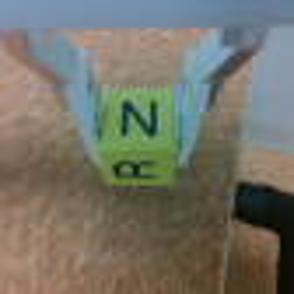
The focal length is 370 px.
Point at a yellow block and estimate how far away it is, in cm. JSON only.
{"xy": [138, 141], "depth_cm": 17.4}
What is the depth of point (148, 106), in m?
0.18
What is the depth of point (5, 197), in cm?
20.2
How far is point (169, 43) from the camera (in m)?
0.28
